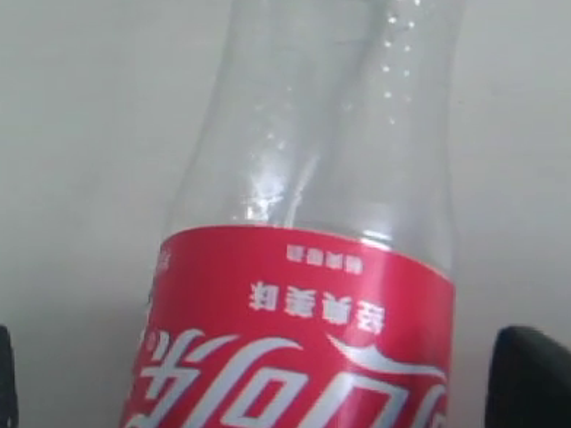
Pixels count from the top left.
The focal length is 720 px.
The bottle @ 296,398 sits 0.7 centimeters from the gripper's fingertips.
